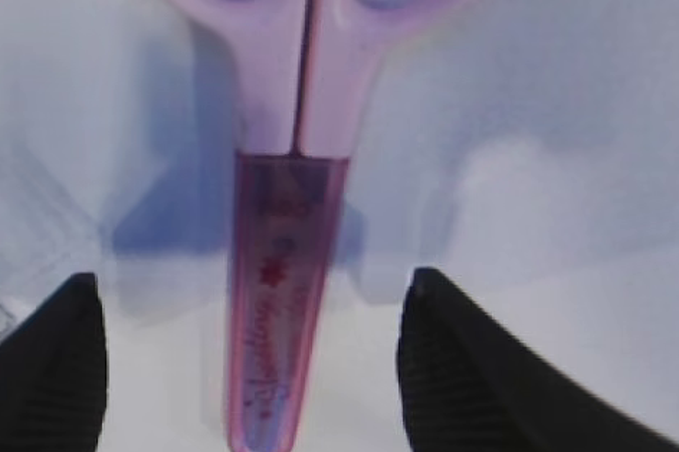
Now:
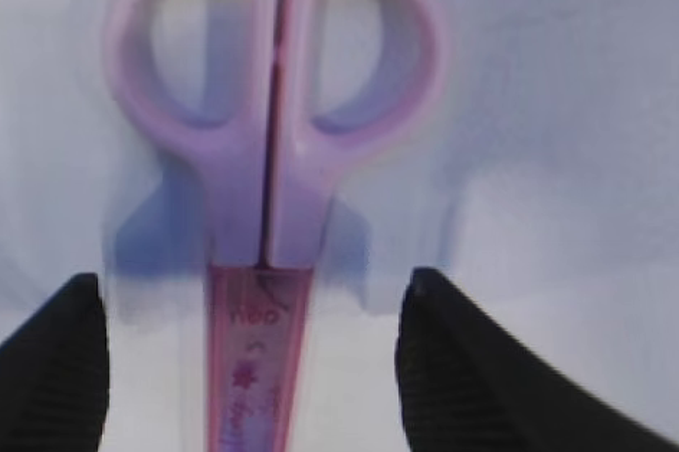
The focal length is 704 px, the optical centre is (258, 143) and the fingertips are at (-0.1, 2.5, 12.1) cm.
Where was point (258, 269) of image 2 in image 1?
[291, 158]
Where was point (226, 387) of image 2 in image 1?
[253, 283]
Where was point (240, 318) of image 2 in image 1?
[270, 212]
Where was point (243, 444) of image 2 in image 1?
[268, 346]
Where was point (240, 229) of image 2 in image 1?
[274, 112]
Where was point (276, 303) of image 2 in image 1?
[309, 195]
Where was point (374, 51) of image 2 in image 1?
out of view
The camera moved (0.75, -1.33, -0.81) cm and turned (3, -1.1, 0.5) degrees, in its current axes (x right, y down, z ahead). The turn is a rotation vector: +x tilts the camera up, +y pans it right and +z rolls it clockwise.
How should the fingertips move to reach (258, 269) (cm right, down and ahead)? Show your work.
Same point in image 1: (291, 158)
Lens distortion: small
Corrected for the turn = (291, 158) rotated by (-3, 1.1, -0.5) degrees = (305, 195)
Shift in y = 195 - 269 = -74 px
Pixels from centre = 195 - 143 = 52 px
Depth = (focal length * move down - pixels from centre * move ahead) / shift = (704 * (-1.33) - 52 * (-0.81)) / (-74) = (-936.32 - (-42.12)) / (-74) = -894.2 / (-74) = 12.1 cm
Right of the camera = (x - centre x) * depth / focal length = (258 - 258) * 12.1 / 704 = 0.0 cm
Down from the camera = (y - centre y) * depth / focal length = (269 - 143) * 12.1 / 704 = 2.2 cm
Offset = (right, down, depth) - fingertips = (0.0, 2.2, 12.1) - (-0.1, 2.5, 12.1) = (0.1, -0.3, 0.0) cm
If I closed now, would that point be between the fingertips? yes
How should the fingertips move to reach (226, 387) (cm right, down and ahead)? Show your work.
Same point in image 1: (253, 283)
Lens distortion: small
Corrected for the turn = (253, 283) rotated by (-3, 1.1, -0.5) degrees = (268, 322)
Shift in y = 322 - 387 = -65 px
Pixels from centre = 322 - 143 = 179 px
Depth = (focal length * move down - pixels from centre * move ahead) / shift = (704 * (-1.33) - 179 * (-0.81)) / (-65) = (-936.32 - (-144.99)) / (-65) = -791.33 / (-65) = 12.2 cm
Right of the camera = (x - centre x) * depth / focal length = (226 - 258) * 12.2 / 704 = -0.6 cm
Down from the camera = (y - centre y) * depth / focal length = (387 - 143) * 12.2 / 704 = 4.2 cm
Offset = (right, down, depth) - fingertips = (-0.6, 4.2, 12.2) - (-0.1, 2.5, 12.1) = (-0.5, 1.7, 0.1) cm
If I closed now, would that point be between the fingertips? maybe
